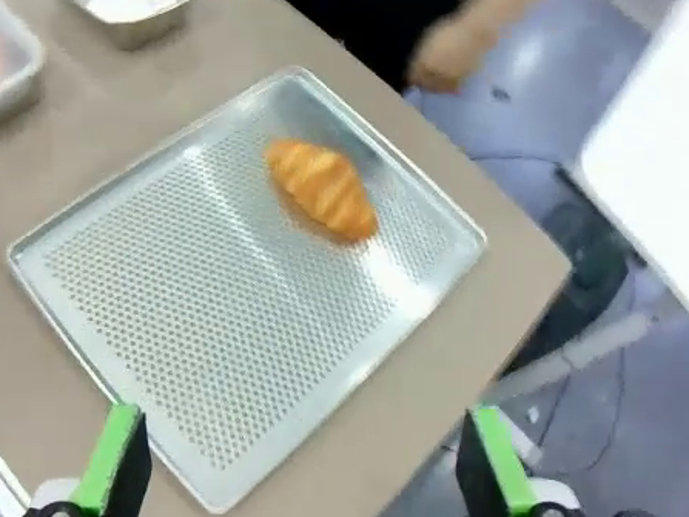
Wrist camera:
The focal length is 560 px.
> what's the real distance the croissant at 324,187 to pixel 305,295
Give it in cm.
10.6
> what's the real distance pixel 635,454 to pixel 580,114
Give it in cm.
141.9
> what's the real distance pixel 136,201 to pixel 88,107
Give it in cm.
13.9
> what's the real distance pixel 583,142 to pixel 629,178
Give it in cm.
155.3
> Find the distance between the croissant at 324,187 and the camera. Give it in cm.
54.0
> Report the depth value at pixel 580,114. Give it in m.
2.238
